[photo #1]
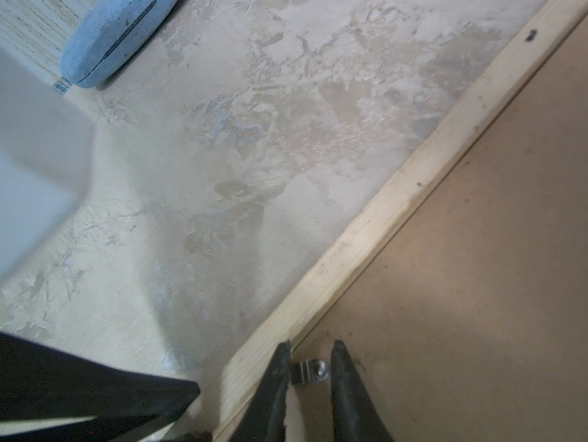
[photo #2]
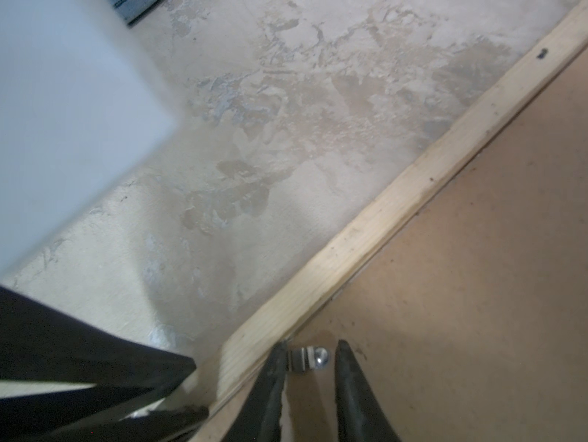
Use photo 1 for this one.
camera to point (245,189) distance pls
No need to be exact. 160 millimetres.
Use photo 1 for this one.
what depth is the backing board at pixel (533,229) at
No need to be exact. 87 millimetres.
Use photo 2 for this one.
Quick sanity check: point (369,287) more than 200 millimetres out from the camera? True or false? False.
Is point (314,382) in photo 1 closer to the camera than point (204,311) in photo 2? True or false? True.
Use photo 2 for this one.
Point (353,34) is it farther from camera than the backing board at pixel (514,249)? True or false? True.
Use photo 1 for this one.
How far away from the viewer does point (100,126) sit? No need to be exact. 262 millimetres.
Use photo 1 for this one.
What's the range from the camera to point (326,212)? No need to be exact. 132 millimetres.
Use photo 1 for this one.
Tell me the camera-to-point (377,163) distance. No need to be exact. 128 millimetres.
